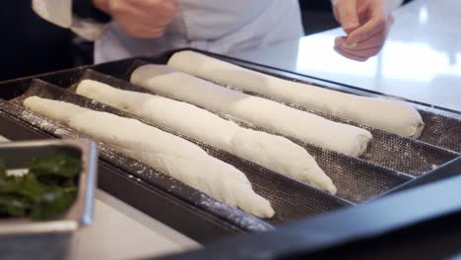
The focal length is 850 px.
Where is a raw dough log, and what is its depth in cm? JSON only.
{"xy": [215, 131], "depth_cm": 126.7}
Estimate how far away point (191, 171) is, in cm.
115.3
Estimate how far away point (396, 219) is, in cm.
76.6
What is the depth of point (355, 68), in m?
1.661
